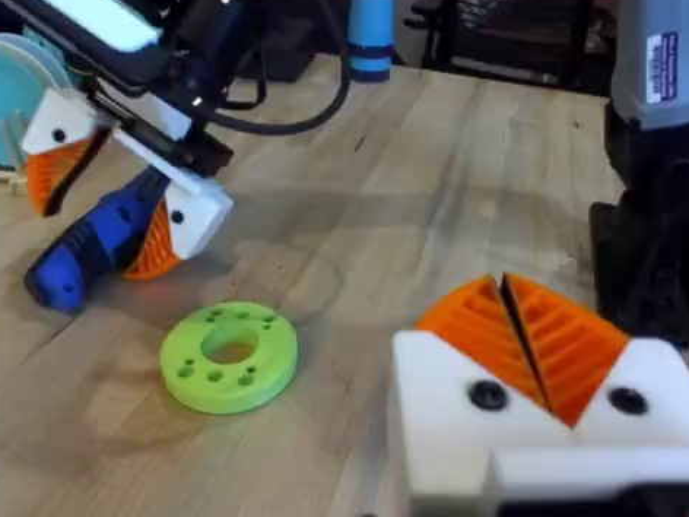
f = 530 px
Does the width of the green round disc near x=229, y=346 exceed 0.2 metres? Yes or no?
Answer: No
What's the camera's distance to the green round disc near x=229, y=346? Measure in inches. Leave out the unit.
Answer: 14.7
